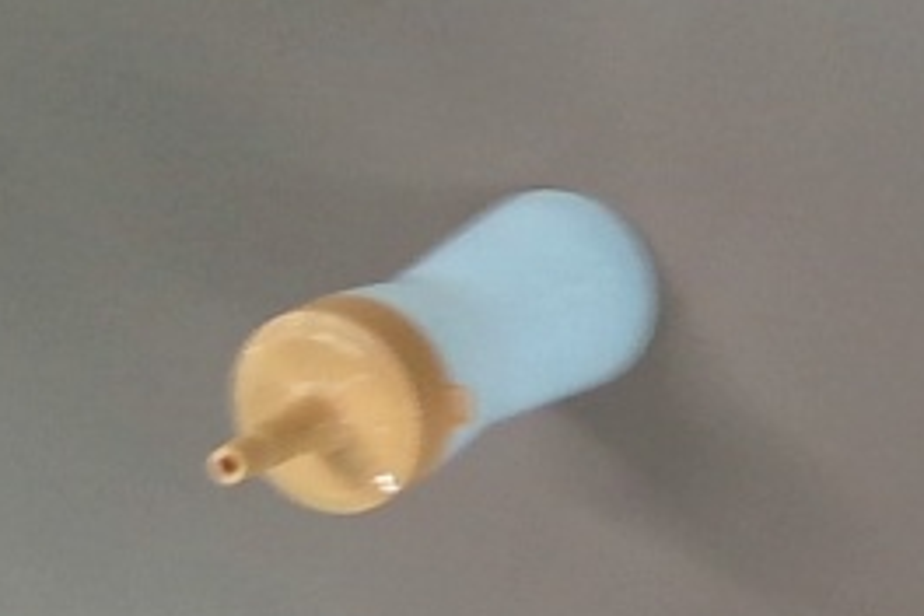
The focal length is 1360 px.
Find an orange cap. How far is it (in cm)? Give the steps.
Position in the image: (348, 404)
Edge pixels: (237, 374), (449, 435)
Size in the image = sqrt((449 - 237)^2 + (435 - 374)^2) = 221 px
True size: about 5.5 cm
Distance from the camera = focal length * true size / size in the image = 1360 * 5.5 / 221 = 33.8 cm
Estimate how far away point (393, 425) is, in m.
0.327
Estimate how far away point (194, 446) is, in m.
0.550
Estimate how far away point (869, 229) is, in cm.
43.5
